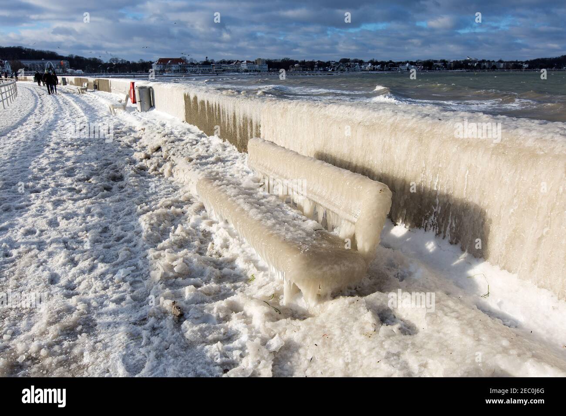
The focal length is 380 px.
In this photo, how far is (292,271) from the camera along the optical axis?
293 centimetres

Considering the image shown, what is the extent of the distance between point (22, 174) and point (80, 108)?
44.0 feet

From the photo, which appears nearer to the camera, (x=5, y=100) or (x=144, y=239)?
(x=144, y=239)

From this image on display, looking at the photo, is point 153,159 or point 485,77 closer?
point 153,159

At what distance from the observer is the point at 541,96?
23844 millimetres

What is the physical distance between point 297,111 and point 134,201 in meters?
2.83

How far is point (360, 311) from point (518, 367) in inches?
39.5

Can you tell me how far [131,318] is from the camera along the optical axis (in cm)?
305

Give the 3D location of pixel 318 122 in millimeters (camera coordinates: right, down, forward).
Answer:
(495, -1184, 5238)

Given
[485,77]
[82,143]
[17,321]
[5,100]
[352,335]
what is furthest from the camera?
[485,77]

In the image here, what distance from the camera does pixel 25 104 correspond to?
22.1 m

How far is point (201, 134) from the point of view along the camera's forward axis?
9.60 m

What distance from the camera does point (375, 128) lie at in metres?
4.18

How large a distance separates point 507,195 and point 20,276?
14.4 ft

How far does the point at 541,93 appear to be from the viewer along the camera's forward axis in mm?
25516

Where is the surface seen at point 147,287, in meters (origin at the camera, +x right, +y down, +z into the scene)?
(-1.24, 0.73, 3.50)

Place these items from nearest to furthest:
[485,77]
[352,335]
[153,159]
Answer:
[352,335] < [153,159] < [485,77]

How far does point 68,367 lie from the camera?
101 inches

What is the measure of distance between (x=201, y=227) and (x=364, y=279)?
234cm

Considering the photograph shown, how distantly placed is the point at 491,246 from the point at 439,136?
3.51 ft

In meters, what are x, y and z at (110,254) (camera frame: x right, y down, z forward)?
(-1.89, 0.51, 4.16)

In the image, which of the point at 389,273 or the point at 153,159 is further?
the point at 153,159

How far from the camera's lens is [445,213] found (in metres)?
3.47
